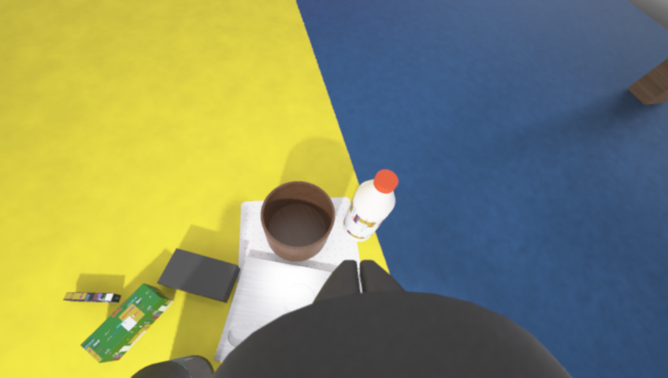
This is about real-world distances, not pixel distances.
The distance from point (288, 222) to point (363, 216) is 153mm.
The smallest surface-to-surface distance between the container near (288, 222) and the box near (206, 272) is 56mm.
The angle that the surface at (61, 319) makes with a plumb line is 90 deg.
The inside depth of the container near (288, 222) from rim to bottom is 76mm.
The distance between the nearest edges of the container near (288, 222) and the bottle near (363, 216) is 26mm.
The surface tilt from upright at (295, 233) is 90 deg.
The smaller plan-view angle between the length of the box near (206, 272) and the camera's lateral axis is 13 deg.
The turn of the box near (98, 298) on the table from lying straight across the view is 1 deg.
